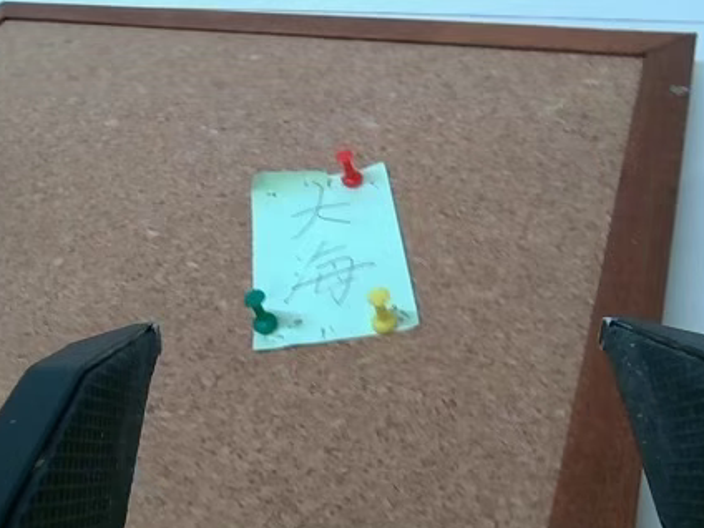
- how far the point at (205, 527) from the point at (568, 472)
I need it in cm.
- 8.9 centimeters
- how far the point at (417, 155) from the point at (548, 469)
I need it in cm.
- 12.9 centimeters
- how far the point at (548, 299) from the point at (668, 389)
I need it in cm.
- 10.8 centimeters
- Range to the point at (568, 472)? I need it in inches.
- 6.1 inches
